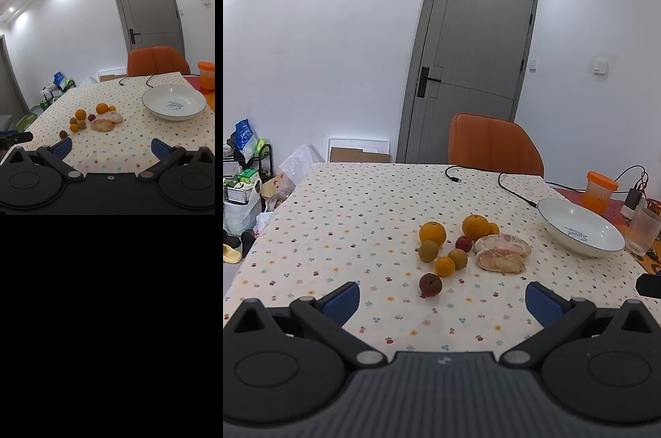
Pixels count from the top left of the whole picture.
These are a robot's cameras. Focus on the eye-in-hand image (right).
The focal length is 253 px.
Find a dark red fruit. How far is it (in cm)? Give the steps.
Pixel: (430, 285)
Opposite edges: (419, 287), (442, 281)
Size in the image = √((442 − 419)² + (287 − 281)²) = 24 px
True size ≈ 2.6 cm
Distance from the camera = focal length × true size ÷ size in the image = 253 × 2.6 ÷ 24 = 27.4 cm
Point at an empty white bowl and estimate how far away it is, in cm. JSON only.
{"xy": [580, 231], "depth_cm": 50.3}
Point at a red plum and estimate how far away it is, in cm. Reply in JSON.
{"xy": [463, 242], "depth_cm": 36.8}
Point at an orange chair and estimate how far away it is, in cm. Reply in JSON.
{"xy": [493, 145], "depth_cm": 93.6}
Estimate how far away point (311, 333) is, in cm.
7.1
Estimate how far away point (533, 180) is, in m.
0.783
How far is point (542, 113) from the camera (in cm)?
155.0
